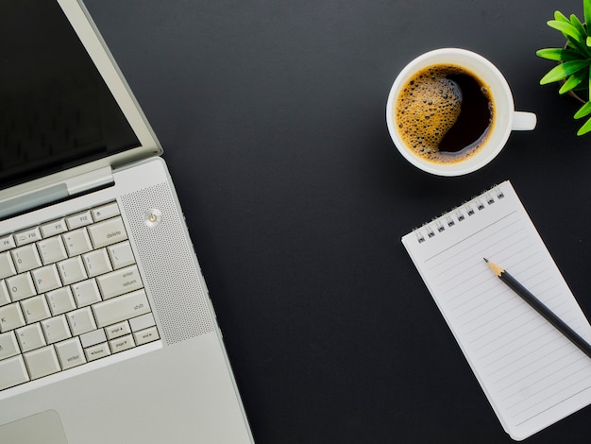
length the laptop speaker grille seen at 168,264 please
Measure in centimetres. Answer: 9.7
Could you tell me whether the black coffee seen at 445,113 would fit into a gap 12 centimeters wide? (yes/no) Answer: yes
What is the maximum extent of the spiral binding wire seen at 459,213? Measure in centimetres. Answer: 6.4
